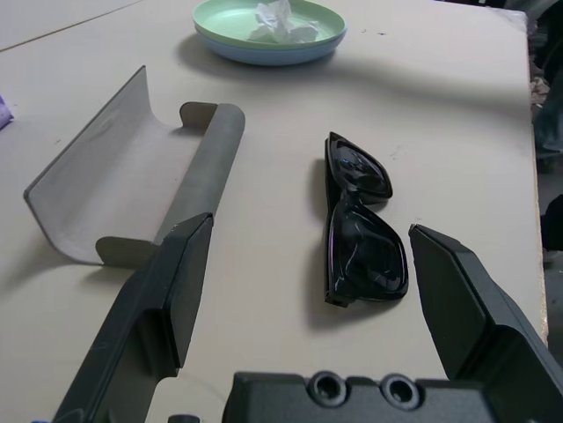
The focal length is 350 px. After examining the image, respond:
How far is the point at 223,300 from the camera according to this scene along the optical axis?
0.206 m

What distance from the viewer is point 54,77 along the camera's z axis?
1.281 feet

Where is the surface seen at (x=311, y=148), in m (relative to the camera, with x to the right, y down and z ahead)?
(0.028, -0.059, 0.312)

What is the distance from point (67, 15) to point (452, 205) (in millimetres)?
618

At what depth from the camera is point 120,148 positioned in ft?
0.900

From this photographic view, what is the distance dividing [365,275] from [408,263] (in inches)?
1.69

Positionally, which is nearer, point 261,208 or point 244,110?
point 261,208

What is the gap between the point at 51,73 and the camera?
397 mm

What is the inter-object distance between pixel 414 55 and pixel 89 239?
45.0 cm

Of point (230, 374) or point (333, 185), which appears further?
point (333, 185)

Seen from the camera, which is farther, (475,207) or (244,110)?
(244,110)

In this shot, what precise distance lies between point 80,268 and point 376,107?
0.309m

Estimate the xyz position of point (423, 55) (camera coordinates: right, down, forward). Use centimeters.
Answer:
(19.3, -21.3, 46.5)

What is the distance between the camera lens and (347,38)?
0.502 m

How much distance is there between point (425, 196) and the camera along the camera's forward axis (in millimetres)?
272

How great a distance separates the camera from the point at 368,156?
28.7 centimetres

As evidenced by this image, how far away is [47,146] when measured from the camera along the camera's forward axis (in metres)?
0.300
